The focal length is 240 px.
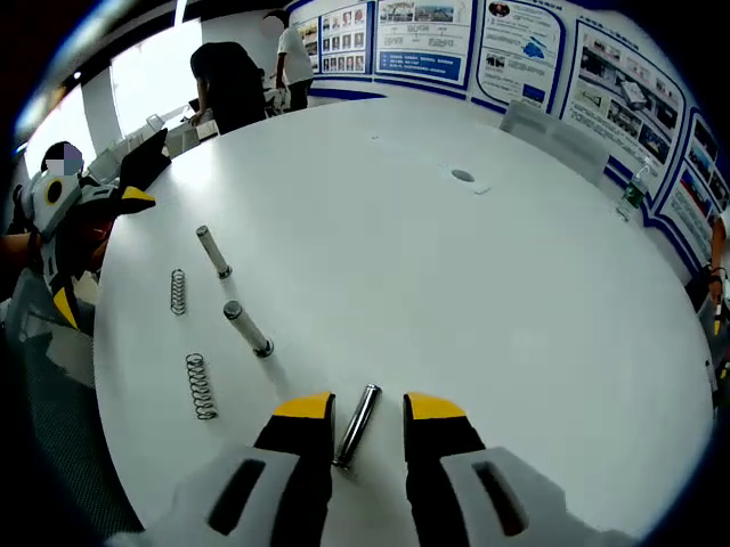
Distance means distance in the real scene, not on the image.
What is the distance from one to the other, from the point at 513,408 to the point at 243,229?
0.315 m

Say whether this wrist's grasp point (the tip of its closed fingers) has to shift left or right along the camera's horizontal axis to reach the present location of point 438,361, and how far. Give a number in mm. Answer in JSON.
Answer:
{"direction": "right", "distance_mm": 46}

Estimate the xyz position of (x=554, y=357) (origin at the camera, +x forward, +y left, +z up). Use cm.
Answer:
(16.0, -16.5, -6.6)

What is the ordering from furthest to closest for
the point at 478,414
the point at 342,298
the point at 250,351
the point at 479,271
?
the point at 479,271
the point at 342,298
the point at 250,351
the point at 478,414

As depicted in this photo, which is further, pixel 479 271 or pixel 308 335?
pixel 479 271

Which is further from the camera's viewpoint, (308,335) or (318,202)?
(318,202)

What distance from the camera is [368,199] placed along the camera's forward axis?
284mm

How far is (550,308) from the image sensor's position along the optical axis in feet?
0.630

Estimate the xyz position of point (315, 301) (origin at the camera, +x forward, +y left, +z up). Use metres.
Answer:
(0.192, 0.044, -0.015)

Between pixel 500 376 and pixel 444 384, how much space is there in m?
0.047

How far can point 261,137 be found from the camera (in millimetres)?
475

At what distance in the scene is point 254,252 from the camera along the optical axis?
225mm

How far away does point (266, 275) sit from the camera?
0.207 meters

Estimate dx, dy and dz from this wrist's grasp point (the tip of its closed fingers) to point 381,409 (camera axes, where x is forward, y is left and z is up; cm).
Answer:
(1.6, -0.4, -2.1)

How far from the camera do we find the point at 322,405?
9.4cm

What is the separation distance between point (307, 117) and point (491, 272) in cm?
67.0

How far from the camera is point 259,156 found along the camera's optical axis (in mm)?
387

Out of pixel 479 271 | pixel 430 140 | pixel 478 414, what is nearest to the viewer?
pixel 478 414

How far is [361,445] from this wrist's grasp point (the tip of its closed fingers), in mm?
41

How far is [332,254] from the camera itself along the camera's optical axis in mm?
225

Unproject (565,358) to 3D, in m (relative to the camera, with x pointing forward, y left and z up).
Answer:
(0.158, -0.178, -0.069)

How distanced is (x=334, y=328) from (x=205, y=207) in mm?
278

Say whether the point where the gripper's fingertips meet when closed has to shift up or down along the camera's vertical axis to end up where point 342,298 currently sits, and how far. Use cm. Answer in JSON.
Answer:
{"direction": "up", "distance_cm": 4.9}

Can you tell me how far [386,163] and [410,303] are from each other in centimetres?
26.4

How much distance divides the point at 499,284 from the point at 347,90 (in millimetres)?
3205

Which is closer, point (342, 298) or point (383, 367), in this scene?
point (383, 367)

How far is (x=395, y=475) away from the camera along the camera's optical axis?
0.371 feet
